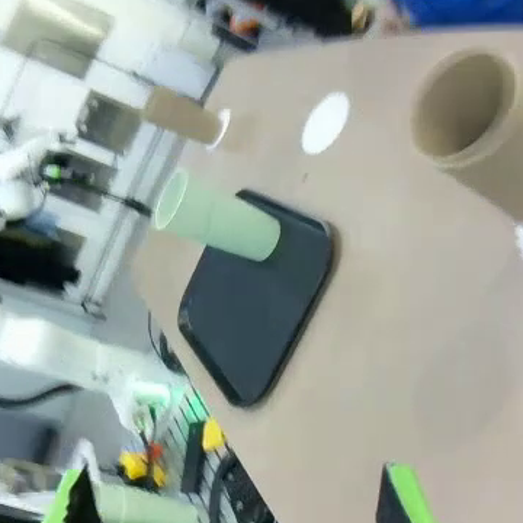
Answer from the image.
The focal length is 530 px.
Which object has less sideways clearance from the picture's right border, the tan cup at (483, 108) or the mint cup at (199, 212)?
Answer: the tan cup
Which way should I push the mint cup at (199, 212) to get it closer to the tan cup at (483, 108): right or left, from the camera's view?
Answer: right
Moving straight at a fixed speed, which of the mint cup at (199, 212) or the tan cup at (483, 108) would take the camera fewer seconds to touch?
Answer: the tan cup
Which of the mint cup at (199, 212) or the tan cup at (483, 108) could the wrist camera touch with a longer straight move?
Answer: the mint cup
